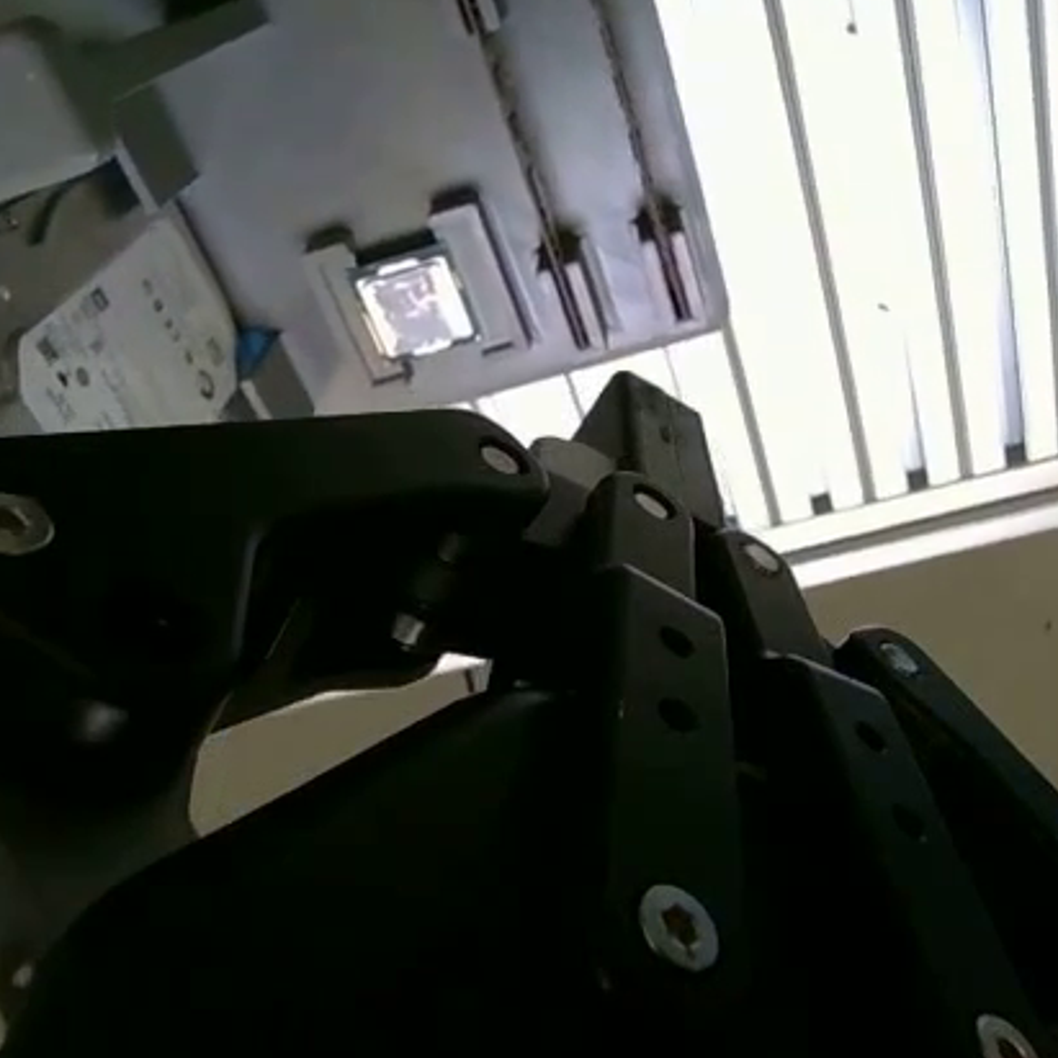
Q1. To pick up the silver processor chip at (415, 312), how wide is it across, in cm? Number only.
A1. 3.5

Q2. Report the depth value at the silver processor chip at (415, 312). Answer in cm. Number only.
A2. 35.6

